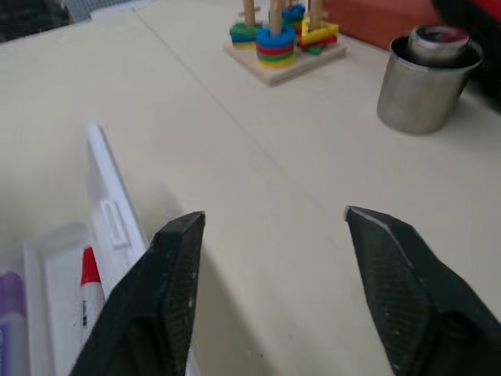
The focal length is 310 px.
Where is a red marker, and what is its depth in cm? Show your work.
Position in the image: (92, 295)
Edge pixels: (81, 295), (103, 294)
Apparent size = √((103 - 81)² + (295 - 294)²) = 22 px
True size ≈ 1.5 cm
Distance from the camera = focal length · true size / apparent size = 310 · 1.5 / 22 = 21.1 cm
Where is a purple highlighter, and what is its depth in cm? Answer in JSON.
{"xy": [14, 360], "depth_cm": 19.0}
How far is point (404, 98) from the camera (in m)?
0.295
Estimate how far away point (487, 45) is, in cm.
28.5
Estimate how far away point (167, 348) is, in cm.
6.3
